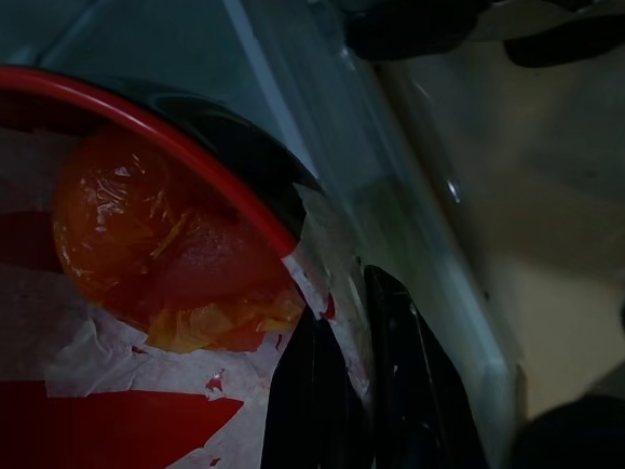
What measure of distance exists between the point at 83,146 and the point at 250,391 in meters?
0.090

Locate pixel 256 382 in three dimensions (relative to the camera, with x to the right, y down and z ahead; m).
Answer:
(-0.019, 0.049, 0.144)

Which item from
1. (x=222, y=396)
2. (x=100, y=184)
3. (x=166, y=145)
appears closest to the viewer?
(x=166, y=145)

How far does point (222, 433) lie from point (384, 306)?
0.313ft

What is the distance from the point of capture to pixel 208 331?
0.415 ft

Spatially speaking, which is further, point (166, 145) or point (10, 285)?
point (10, 285)

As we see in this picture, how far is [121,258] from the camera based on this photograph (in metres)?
0.117

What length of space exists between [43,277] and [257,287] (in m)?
0.076

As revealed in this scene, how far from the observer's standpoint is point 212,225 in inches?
4.52

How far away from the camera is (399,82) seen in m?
0.563

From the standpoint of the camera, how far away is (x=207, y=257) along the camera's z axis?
0.118 m

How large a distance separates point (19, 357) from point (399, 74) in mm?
533

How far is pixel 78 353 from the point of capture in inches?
5.82

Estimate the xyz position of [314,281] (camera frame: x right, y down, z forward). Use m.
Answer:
(0.000, 0.007, 0.067)

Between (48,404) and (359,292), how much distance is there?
0.406ft

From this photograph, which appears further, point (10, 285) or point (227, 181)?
point (10, 285)

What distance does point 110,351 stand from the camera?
0.489 feet

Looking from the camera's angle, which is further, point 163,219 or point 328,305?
point 163,219

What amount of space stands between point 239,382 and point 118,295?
1.93 inches

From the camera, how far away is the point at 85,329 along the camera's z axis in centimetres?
14.9

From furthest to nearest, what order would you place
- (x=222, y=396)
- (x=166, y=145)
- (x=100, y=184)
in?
(x=222, y=396) → (x=100, y=184) → (x=166, y=145)

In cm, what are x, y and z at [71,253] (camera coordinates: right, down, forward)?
(-6.4, 0.5, 11.5)

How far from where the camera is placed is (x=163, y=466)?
142 mm
